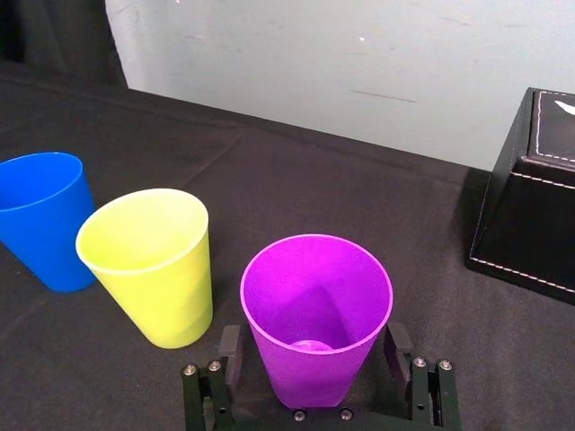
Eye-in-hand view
[INFO] nearer item, the surface at [303, 405] vs the surface at [405, 212]: The surface at [303, 405].
[INFO] the surface at [173, 303] to the surface at [303, 405] straight line: 3.2 in.
[INFO] the surface at [173, 303] depth from viewpoint: 7.1 in.
[INFO] the surface at [343, 264] to the surface at [11, 335] straight line: 8.5 in.
